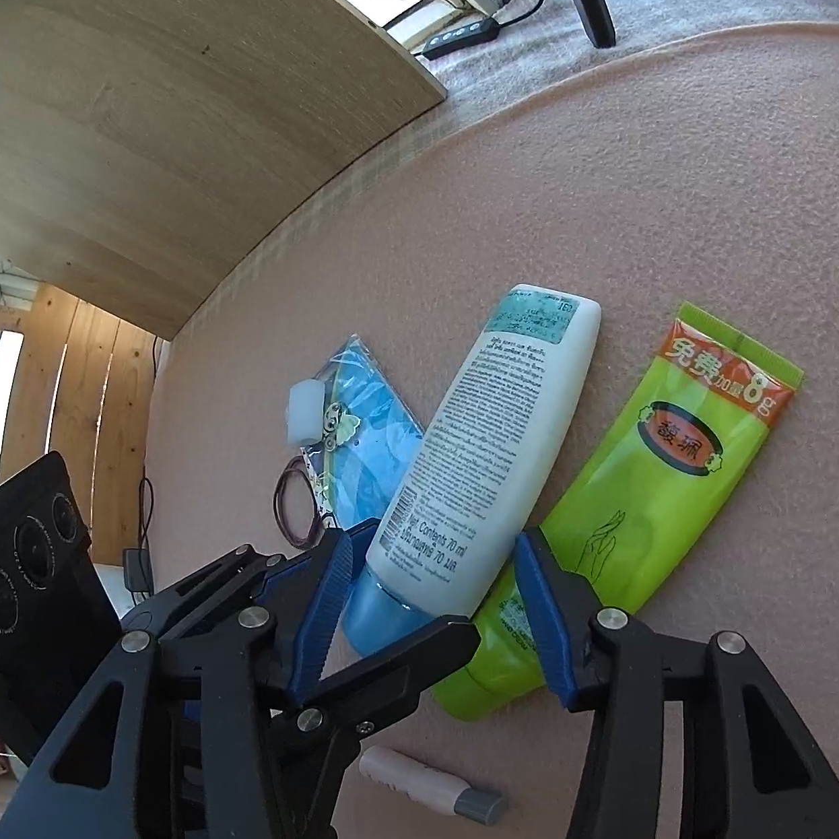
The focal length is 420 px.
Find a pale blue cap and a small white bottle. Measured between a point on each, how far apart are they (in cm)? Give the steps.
Pale blue cap: pixel (378, 618), depth: about 12.9 cm
Small white bottle: pixel (471, 485), depth: about 12.3 cm
Gap in the image plane: about 5.5 cm
Depth gap = 12.9 - 12.3 = 0.6 cm
Total distance = sqrt(gap in the image plane^2 + depth gap^2) = sqrt(5.5^2 + 0.6^2) = 5.5 cm
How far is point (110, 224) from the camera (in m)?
0.30
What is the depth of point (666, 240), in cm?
11.7
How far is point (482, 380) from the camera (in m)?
0.13
